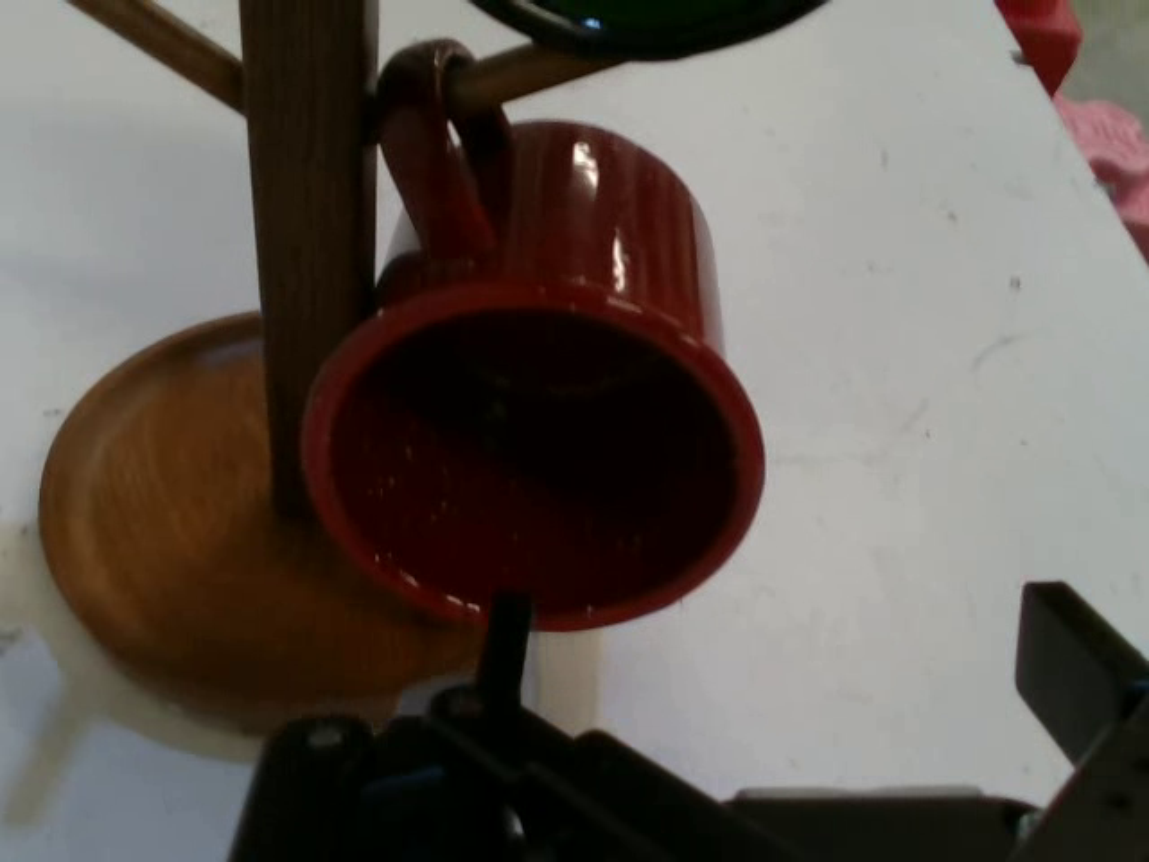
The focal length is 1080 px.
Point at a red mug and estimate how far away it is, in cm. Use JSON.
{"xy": [535, 426], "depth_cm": 30.5}
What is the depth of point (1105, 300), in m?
0.47
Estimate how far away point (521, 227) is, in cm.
22.7
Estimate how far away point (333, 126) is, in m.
0.22
